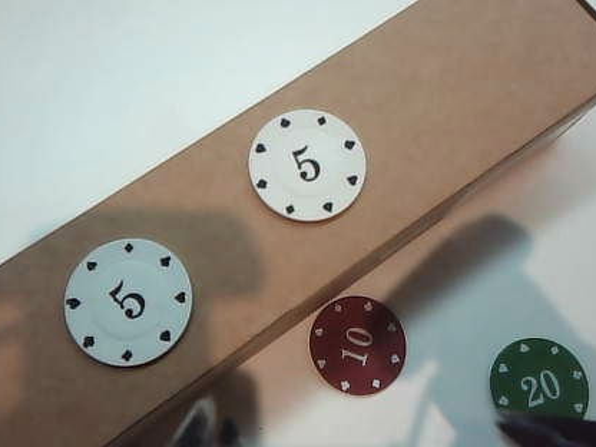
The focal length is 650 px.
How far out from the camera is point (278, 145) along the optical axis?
8.37 inches

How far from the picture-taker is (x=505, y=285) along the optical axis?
278 millimetres

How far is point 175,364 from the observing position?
0.647 feet

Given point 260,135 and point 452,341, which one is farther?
point 452,341

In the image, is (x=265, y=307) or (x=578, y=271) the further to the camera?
(x=578, y=271)

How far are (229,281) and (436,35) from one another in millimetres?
113

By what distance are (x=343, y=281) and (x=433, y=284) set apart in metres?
0.064

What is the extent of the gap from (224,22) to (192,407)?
0.560 ft

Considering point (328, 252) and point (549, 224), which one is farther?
point (549, 224)

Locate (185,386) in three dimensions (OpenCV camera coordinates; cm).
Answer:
(-3.4, 4.8, 19.7)

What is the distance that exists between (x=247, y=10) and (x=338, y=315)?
0.481 ft

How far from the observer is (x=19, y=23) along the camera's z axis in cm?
29.1

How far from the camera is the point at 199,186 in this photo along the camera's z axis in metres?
0.210

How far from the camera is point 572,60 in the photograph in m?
0.229

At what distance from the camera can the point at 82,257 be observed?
7.96 inches

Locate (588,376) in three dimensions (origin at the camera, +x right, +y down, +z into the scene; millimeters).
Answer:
(116, 61, 272)

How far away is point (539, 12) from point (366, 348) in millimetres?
143

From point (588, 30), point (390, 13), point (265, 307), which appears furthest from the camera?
point (390, 13)

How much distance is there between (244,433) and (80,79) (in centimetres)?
16.8

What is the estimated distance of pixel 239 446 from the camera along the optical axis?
25.7 centimetres

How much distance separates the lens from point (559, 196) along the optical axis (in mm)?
289

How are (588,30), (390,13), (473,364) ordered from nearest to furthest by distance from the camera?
(588,30) < (473,364) < (390,13)

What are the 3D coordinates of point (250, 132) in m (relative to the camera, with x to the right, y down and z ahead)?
(-0.016, -0.031, 0.216)
